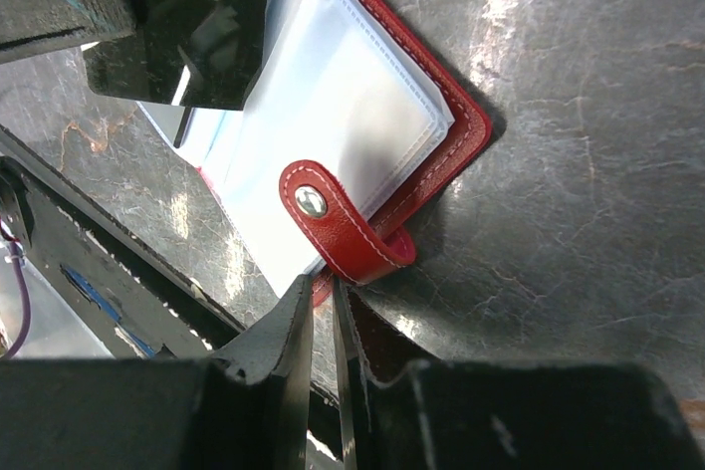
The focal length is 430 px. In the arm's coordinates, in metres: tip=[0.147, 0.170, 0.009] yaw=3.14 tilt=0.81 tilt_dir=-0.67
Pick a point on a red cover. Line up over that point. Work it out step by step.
Red cover: pixel (365, 250)
Going straight down, the gripper lands at: (335, 275)
Offset right in the image ≈ 0.027 m
Offset up in the image ≈ 0.026 m
Image right, in the arm's axes = (cos(yaw), sin(yaw)) = (cos(3.14), sin(3.14)) = (-1.000, 0.002)
Image up, in the arm's axes = (-sin(yaw), cos(yaw)) = (-0.002, -1.000)
Move = offset right * image right + offset up * image up = 0.027 * (-1.000, 0.002) + 0.026 * (-0.002, -1.000) = (-0.027, -0.026) m
New position = tip + move = (0.147, 0.170) + (-0.027, -0.026) = (0.120, 0.144) m
Length of the move = sqrt((-0.027)^2 + (-0.026)^2) = 0.037 m
Lined up before moving (within 0.02 m)? 0.037 >= 0.02, so no
